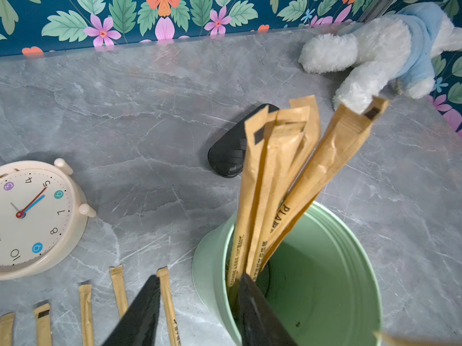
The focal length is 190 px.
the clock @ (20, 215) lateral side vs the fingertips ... Left.
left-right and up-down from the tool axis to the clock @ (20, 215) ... Left: 20.8 centimetres and down: 5.1 centimetres.
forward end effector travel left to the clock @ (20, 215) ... 11.5 centimetres.
